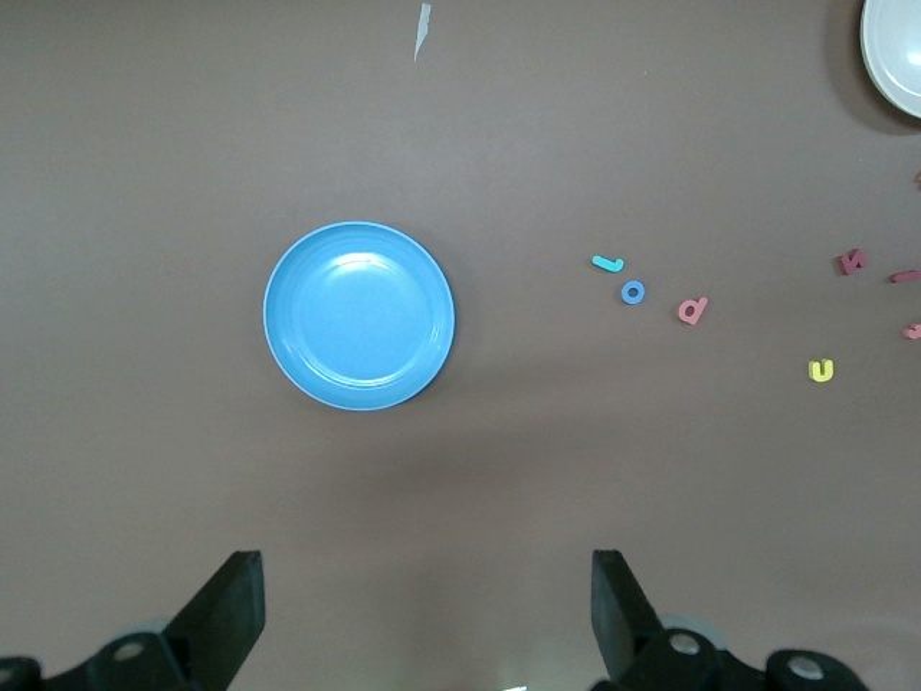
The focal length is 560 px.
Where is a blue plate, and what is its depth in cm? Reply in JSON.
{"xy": [357, 314], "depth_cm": 59.6}
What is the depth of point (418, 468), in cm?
63.2
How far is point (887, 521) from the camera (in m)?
0.66
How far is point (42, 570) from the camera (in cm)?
64.3
